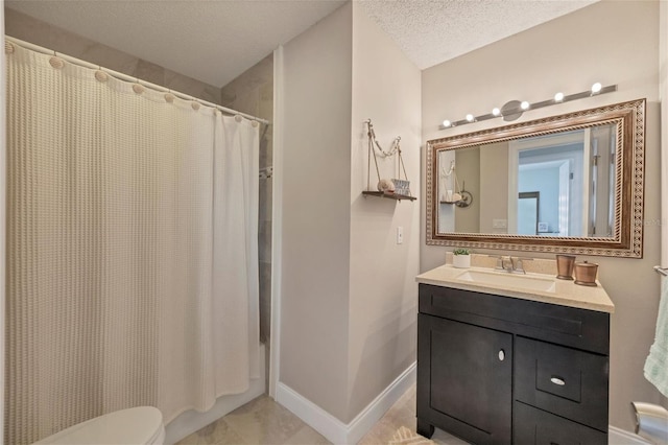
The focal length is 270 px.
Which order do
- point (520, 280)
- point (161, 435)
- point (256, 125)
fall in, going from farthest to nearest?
point (256, 125), point (520, 280), point (161, 435)

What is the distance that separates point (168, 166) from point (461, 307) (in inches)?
71.5

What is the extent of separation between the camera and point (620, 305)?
1478 mm

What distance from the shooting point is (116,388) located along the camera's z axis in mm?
1396

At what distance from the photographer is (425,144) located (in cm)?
217

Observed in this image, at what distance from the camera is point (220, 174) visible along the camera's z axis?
5.82 feet

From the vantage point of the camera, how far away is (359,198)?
1573 mm

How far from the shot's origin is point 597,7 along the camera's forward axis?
1.54 m

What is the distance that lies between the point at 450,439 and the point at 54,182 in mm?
2436

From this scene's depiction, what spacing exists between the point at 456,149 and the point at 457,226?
1.87ft

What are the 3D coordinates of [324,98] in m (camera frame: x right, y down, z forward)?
(-0.06, -0.75, 1.65)

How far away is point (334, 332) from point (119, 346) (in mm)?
1127

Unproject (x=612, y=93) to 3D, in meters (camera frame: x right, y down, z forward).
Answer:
(1.54, -0.71, 1.51)

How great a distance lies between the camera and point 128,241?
1.44m

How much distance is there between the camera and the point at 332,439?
155cm

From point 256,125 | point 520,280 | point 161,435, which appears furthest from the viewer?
point 256,125

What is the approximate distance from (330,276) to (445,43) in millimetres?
1760

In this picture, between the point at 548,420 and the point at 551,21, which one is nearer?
the point at 548,420

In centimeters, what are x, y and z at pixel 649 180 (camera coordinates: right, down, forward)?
(164, -22, 141)

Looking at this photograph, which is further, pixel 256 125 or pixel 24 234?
pixel 256 125

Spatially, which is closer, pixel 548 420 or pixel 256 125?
pixel 548 420

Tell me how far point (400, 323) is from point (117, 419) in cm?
163

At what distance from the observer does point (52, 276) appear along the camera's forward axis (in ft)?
4.08
